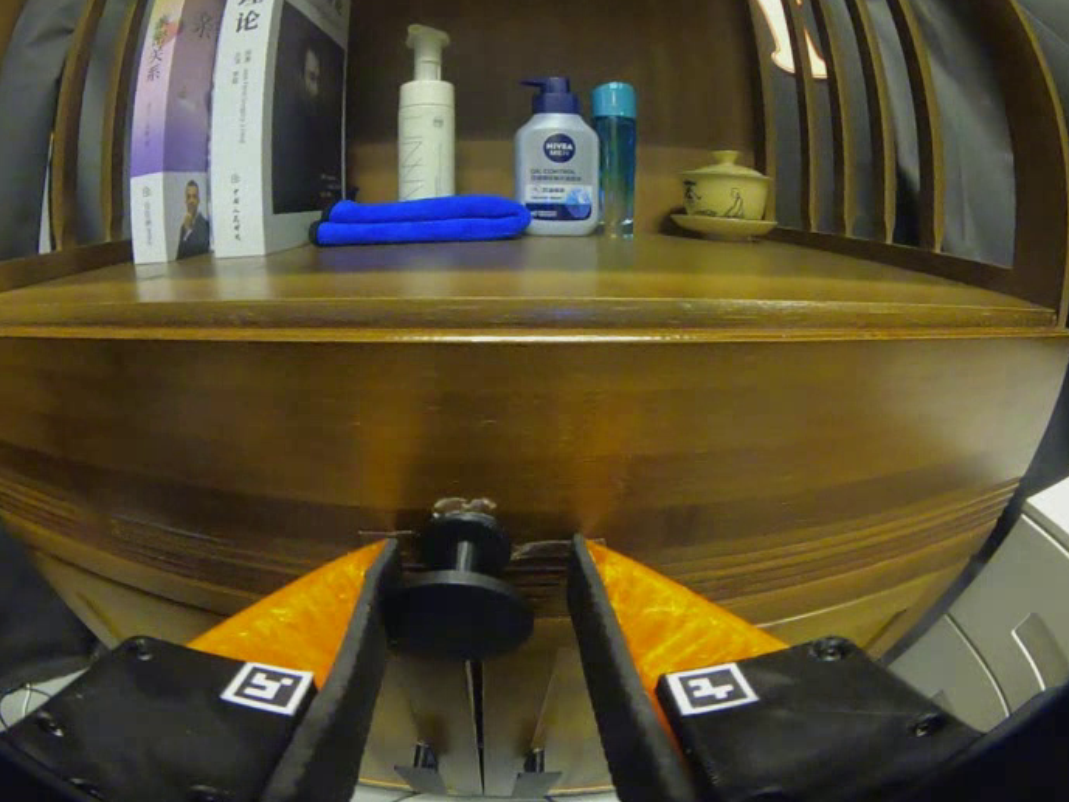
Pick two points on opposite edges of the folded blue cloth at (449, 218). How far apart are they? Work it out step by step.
Physical span: about 13.4 cm
Edge pixels: (318, 224), (530, 215)
Apparent span = sqrt((530 - 318)^2 + (224 - 215)^2) = 212 px
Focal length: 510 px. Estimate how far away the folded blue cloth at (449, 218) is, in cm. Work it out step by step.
Depth = focal length * physical span / apparent span = 510 * 13.4 / 212 = 32.2 cm
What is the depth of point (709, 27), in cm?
38.8
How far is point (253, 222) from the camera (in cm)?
25.8
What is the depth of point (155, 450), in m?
0.14
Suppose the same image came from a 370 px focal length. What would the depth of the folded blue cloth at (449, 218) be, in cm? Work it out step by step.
Depth = focal length * physical span / apparent span = 370 * 13.4 / 212 = 23.4 cm
